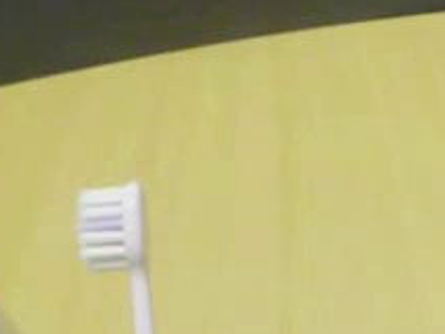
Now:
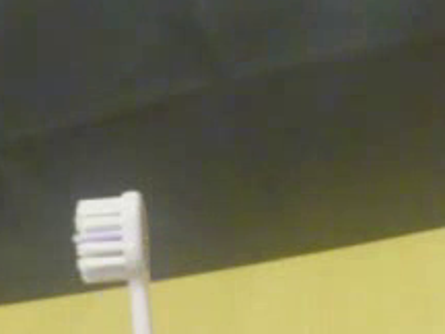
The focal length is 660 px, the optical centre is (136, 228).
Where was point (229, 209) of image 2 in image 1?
[63, 23]
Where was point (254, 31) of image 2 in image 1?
out of view
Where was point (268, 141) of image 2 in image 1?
out of view
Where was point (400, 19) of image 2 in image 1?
out of view
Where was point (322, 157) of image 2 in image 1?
out of view
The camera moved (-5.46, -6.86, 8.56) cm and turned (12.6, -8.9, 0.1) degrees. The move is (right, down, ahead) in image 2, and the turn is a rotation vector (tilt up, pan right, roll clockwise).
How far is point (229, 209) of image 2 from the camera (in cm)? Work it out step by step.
Same point in image 1: (63, 23)
Lens distortion: too large to triangulate
Estimated depth ≈ 64.1 cm
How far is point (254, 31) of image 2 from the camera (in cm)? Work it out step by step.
Same point in image 1: out of view, so can't triangulate
Estimated depth ≈ 53.4 cm
